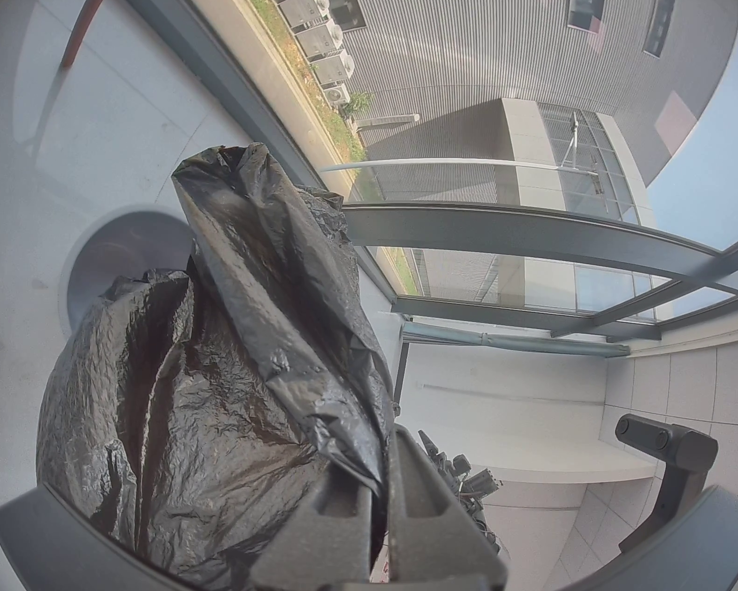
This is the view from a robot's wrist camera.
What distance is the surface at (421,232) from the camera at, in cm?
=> Approximately 91.2 cm.
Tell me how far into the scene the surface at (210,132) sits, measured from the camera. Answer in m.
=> Roughly 0.452 m.
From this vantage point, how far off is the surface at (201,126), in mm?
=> Its depth is about 424 mm.
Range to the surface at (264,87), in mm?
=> Its depth is about 482 mm.
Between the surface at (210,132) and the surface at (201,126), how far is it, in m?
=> ~0.030 m
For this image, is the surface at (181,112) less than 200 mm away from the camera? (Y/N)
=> N.
